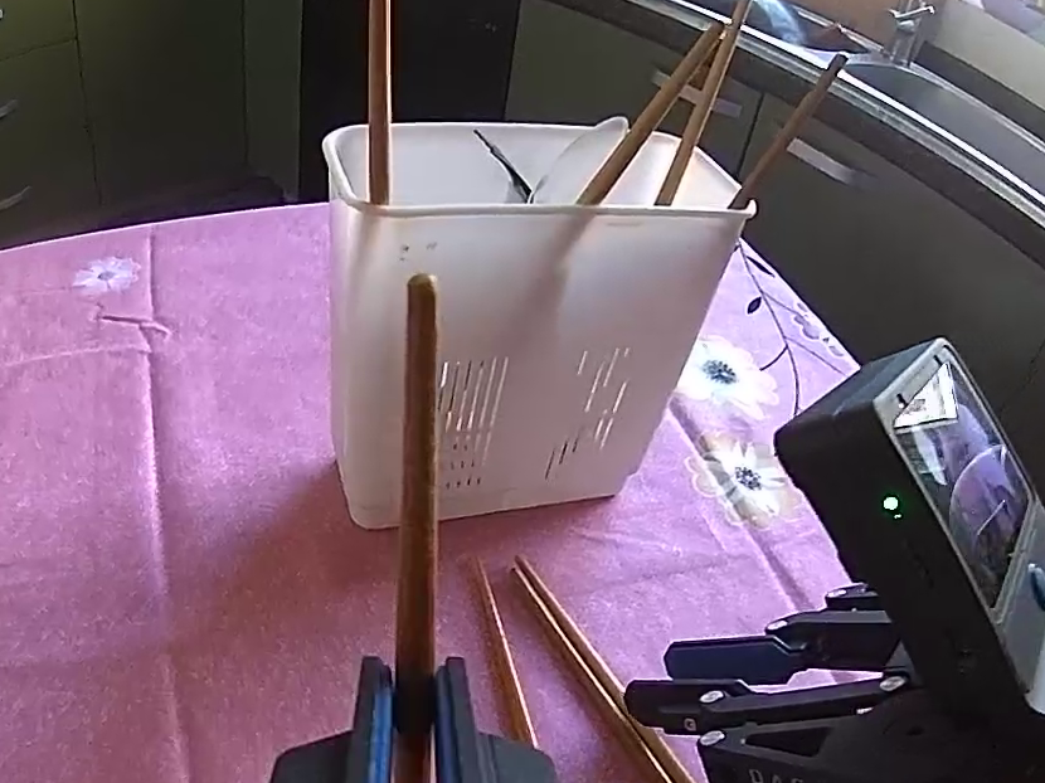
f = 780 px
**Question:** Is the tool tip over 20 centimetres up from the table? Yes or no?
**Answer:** No

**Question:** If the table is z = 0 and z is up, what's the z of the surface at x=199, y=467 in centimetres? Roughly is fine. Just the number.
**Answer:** 0

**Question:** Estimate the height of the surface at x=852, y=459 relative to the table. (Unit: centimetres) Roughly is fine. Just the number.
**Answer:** 16

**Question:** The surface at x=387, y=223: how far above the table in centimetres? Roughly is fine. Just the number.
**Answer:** 15

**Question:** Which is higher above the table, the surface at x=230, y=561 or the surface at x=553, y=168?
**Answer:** surface at x=553, y=168

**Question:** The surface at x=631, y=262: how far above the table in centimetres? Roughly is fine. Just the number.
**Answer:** 14

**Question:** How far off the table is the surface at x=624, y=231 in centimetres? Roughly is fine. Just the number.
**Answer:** 15

